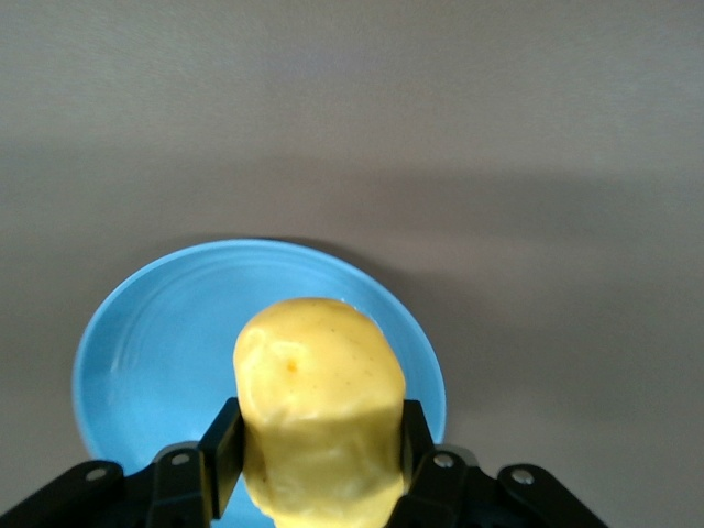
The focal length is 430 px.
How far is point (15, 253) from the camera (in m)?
0.229
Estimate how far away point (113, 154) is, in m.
0.212
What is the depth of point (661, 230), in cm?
22.0
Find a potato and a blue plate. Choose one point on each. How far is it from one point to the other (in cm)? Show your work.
Potato: at (321, 384), depth ≈ 13.1 cm
Blue plate: at (152, 369), depth ≈ 24.1 cm
Offset in the image plane ≈ 10.8 cm
Depth offset = 24.1 - 13.1 = 11.0 cm
Distance = sqrt(offset in the image plane^2 + depth offset^2) = sqrt(10.8^2 + 11.0^2) = 15.4 cm
